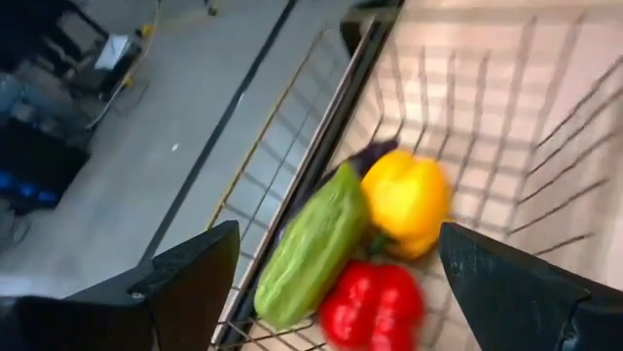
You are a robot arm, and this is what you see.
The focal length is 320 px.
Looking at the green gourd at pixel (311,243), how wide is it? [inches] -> 2.0
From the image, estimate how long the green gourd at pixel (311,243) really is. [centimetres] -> 12.1
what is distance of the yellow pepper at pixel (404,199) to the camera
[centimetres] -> 24.4
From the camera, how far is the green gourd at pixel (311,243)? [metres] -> 0.216
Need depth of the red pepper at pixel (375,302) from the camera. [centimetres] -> 21.5
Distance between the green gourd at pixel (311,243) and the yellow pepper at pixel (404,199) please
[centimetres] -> 8.2
